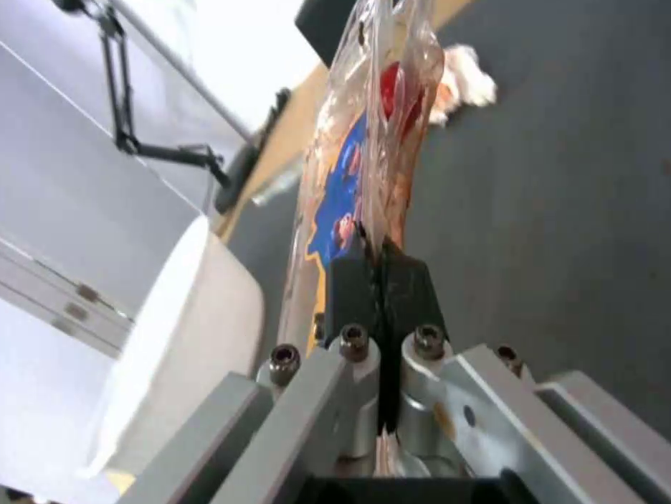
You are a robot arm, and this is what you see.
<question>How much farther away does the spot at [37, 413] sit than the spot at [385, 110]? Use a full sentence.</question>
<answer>Along the viewing axis, the spot at [37, 413] lies beyond the spot at [385, 110] by 701 mm.</answer>
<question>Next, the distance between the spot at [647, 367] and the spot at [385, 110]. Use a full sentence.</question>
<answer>The real-world distance between the spot at [647, 367] and the spot at [385, 110] is approximately 121 mm.</answer>
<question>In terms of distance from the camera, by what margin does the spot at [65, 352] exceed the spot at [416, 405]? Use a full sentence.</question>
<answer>From the viewpoint, the spot at [65, 352] is farther than the spot at [416, 405] by approximately 758 mm.</answer>
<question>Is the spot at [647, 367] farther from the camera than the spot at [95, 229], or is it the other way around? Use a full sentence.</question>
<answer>Measured from the camera, the farther of the spot at [647, 367] and the spot at [95, 229] is the spot at [95, 229].</answer>
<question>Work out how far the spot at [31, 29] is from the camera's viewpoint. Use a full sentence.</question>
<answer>The estimated depth of the spot at [31, 29] from the camera is 921 mm.</answer>
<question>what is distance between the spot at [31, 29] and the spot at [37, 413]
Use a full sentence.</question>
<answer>A string stretched from the spot at [31, 29] to the spot at [37, 413] would measure 737 mm.</answer>
